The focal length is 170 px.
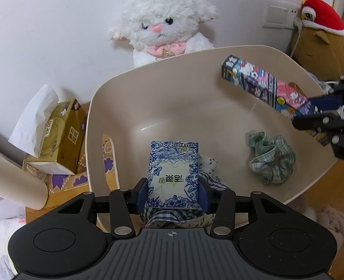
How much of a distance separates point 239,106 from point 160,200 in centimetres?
23.2

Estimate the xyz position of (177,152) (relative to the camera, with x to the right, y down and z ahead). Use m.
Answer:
(0.004, 0.011, 0.136)

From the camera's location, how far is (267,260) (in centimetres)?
4.0

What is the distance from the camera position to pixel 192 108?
0.282 metres

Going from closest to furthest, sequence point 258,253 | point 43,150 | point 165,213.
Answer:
point 258,253 → point 165,213 → point 43,150

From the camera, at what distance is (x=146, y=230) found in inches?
2.43

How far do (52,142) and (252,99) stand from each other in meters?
0.359

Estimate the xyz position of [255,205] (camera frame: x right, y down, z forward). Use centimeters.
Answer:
(4.3, 3.4, 7.4)

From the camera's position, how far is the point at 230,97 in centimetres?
28.1

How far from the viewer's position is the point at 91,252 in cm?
4.5

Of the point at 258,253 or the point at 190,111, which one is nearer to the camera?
the point at 258,253

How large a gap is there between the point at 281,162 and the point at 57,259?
256 mm

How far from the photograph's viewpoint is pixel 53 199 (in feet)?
0.772

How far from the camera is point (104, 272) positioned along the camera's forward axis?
0.125 ft

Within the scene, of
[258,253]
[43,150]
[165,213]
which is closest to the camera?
[258,253]

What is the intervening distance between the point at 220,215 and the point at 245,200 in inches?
0.93

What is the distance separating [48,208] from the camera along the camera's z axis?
8.90 inches

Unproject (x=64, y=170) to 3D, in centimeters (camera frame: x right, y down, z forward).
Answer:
(-18.3, 5.0, 23.8)

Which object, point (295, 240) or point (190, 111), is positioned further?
point (190, 111)

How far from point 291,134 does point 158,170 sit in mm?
232

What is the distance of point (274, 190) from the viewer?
192 mm

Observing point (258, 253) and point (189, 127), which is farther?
point (189, 127)

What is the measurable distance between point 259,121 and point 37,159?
1.257 ft
